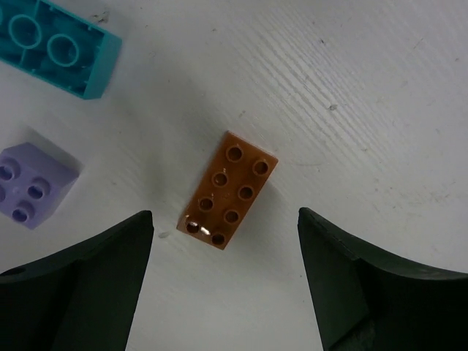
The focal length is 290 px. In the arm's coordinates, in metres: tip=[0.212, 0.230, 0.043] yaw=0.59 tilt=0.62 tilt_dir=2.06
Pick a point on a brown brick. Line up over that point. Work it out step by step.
Brown brick: at (230, 189)
Where the gripper would land: (224, 206)
Gap right in the picture ≈ 0.003 m
Gap up in the picture ≈ 0.010 m
Picture right, in the arm's axes = (cos(yaw), sin(yaw)) = (cos(0.59), sin(0.59)) = (0.831, 0.556)
Picture up, in the arm's axes = (-sin(yaw), cos(yaw)) = (-0.556, 0.831)
Move = gap right × picture right + gap up × picture up = 0.003 × (0.831, 0.556) + 0.010 × (-0.556, 0.831) = (-0.003, 0.010) m
Goal = tip + move = (0.212, 0.230) + (-0.003, 0.010) = (0.209, 0.240) m
Distance to move = √((-0.003)² + 0.010²) = 0.010 m
Lined up to begin with (within 0.02 m)? 0.010 < 0.02, so yes
